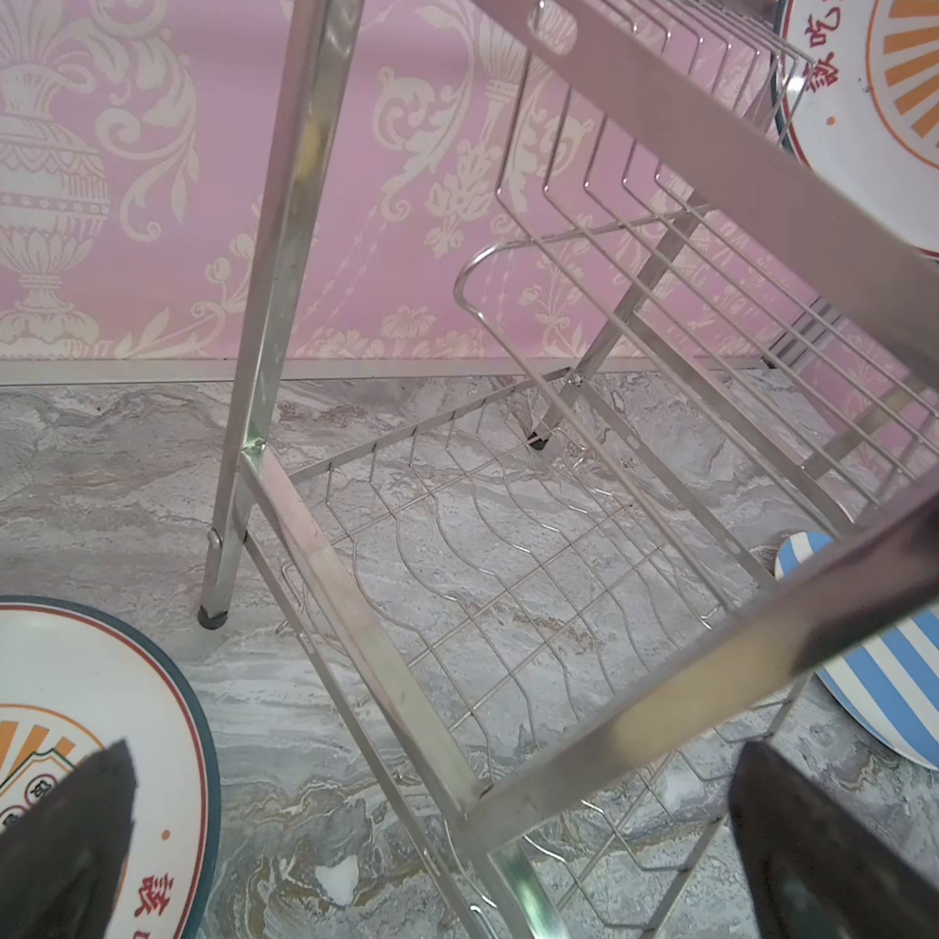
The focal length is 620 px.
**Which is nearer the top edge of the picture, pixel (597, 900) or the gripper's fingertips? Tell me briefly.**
The gripper's fingertips are closer to the top edge than pixel (597, 900).

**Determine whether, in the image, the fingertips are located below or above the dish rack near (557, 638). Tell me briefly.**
The fingertips appear below the dish rack near (557, 638) in the image.

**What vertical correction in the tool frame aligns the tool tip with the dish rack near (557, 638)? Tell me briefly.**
You'd move 23.1 centimeters down.

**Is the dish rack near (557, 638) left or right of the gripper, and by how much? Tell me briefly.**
Best guess: 8.8 centimeters right.

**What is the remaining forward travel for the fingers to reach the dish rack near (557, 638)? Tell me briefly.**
Still 26.0 centimeters.

